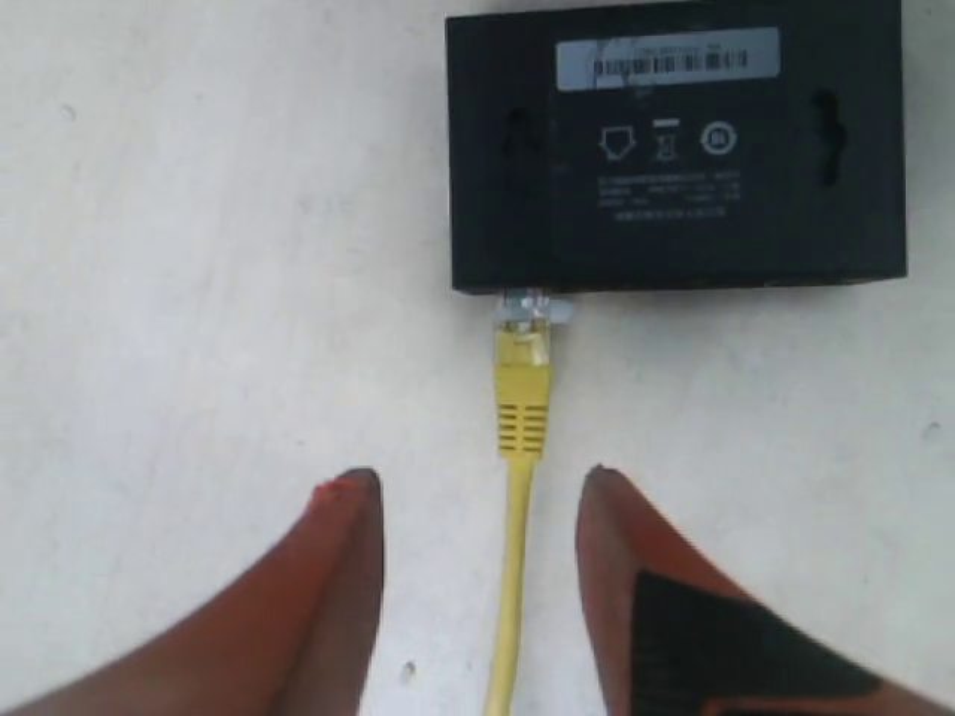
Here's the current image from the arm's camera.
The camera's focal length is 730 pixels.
For this frame, decide whether the end effector is aligned with the black network box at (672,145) to within 3 cm.

No.

how much further forward from the gripper tips to the black network box
No need to be exact.

4 cm.

